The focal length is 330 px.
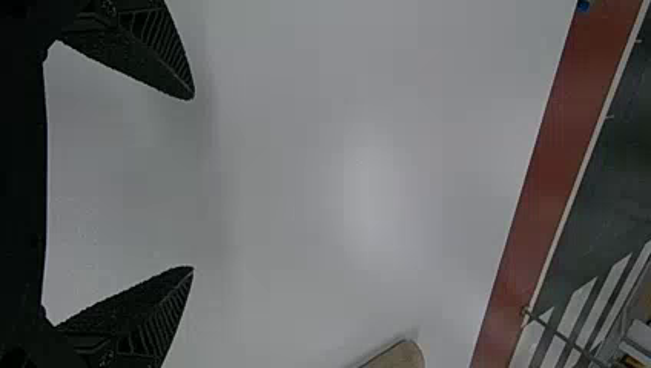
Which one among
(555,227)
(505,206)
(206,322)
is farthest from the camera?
(555,227)

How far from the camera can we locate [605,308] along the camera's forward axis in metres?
4.604

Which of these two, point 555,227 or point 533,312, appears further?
point 533,312

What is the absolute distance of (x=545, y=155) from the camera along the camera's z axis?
7.057ft

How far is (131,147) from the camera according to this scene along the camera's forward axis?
0.661 feet

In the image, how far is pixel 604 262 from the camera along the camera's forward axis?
149.49 inches

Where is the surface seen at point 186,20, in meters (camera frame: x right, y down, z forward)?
(-0.080, -0.094, 0.191)

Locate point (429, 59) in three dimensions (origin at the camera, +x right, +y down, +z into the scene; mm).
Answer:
(92, -110, 294)

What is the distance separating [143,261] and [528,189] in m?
2.464

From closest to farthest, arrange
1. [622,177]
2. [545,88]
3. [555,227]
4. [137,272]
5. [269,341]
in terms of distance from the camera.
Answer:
1. [137,272]
2. [269,341]
3. [545,88]
4. [555,227]
5. [622,177]

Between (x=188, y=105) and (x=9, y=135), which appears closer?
(x=9, y=135)

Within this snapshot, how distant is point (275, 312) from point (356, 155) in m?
0.168

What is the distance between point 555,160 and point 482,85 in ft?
7.735

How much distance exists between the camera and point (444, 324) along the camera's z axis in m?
0.516

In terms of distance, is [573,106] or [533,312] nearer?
[573,106]

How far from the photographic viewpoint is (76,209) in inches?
7.81

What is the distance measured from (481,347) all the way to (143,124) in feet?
10.943

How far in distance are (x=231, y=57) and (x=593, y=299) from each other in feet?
17.784

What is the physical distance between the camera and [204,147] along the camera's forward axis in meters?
0.224

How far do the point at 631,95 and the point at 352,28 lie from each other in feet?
10.777

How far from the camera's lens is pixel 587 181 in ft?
8.784

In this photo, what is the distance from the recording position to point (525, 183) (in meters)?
2.152

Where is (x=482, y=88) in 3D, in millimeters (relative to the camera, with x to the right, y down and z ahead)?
(165, -99, 347)
